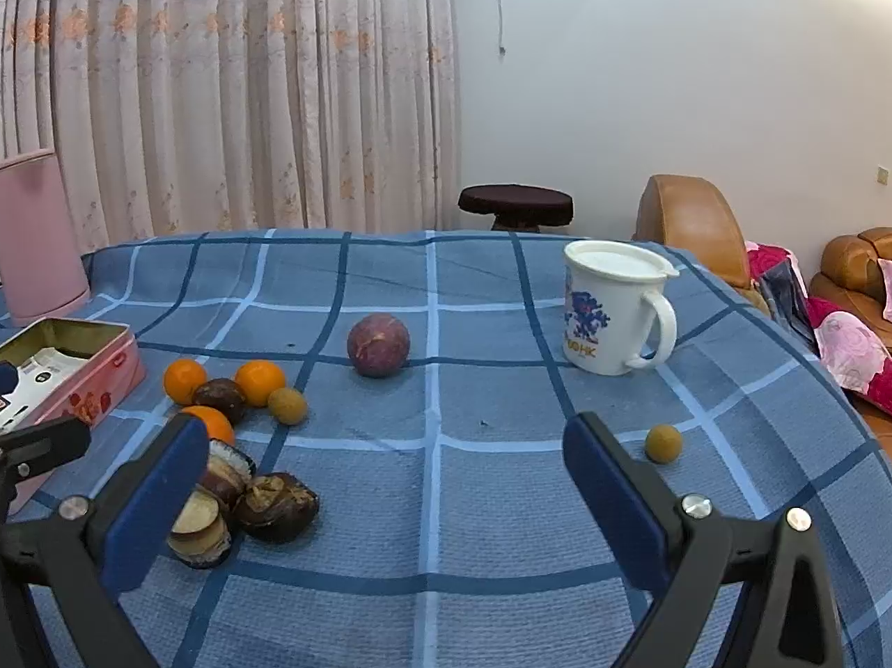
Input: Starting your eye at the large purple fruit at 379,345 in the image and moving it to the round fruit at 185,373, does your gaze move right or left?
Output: Left.
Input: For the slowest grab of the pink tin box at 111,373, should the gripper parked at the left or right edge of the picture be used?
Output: Right.
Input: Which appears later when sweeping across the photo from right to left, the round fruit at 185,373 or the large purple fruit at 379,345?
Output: The round fruit.
